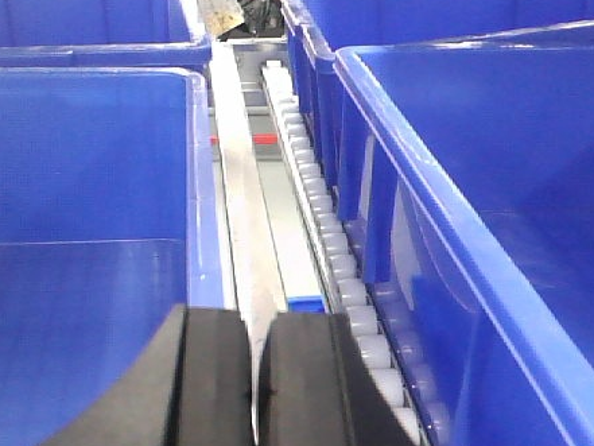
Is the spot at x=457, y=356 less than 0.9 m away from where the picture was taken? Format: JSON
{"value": true}
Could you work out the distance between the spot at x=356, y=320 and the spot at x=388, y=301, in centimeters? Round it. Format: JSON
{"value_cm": 3}
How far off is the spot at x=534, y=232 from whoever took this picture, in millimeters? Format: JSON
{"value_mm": 641}
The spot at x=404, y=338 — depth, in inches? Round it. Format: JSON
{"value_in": 19}
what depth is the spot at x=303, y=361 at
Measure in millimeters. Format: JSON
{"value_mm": 100}
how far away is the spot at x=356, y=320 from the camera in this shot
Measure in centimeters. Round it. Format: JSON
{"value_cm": 53}
